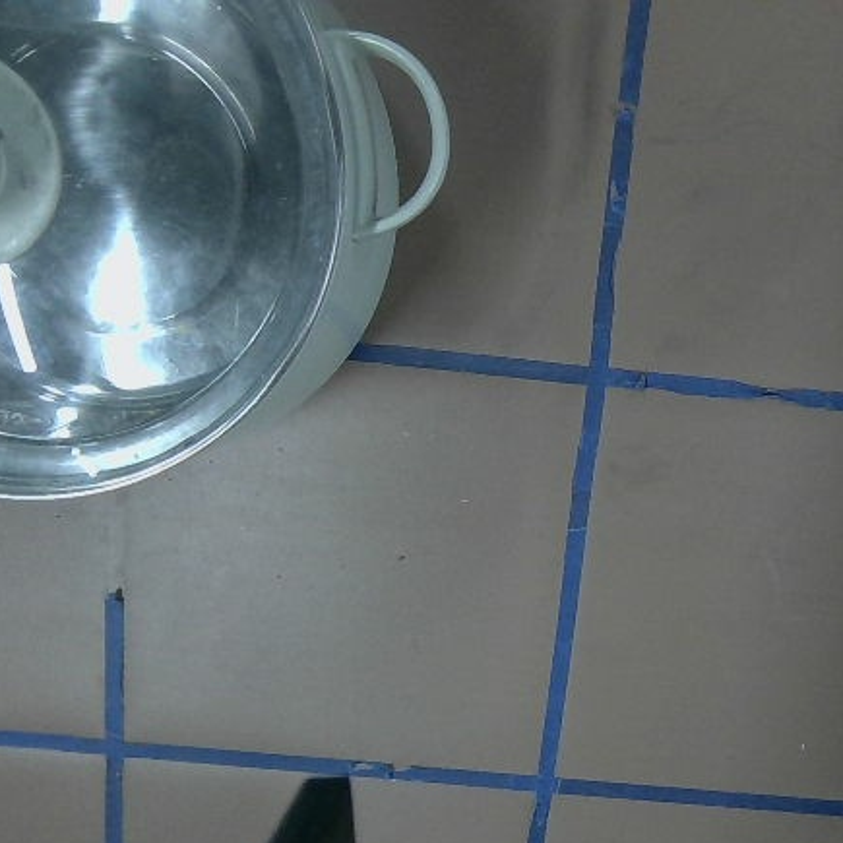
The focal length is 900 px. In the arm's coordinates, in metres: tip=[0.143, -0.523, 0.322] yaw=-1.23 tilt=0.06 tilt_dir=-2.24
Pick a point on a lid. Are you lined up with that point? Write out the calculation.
Lid: pixel (146, 252)
Where the gripper would land: (560, 478)
Offset right in the image ~ -0.168 m
Offset up in the image ~ 0.114 m
Image right, in the arm's axes = (cos(yaw), sin(yaw)) = (cos(-1.23), sin(-1.23)) = (0.334, -0.942)
Image up, in the arm's axes = (-sin(yaw), cos(yaw)) = (0.942, 0.334)
Move = offset right * image right + offset up * image up = -0.168 * (0.334, -0.942) + 0.114 * (0.942, 0.334) = (0.051, 0.196) m
New position = tip + move = (0.143, -0.523) + (0.051, 0.196) = (0.194, -0.327) m
Length of the move = sqrt(0.051**2 + 0.196**2) = 0.203 m
Lined up (within 0.02 m)? 0.203 >= 0.02, so no
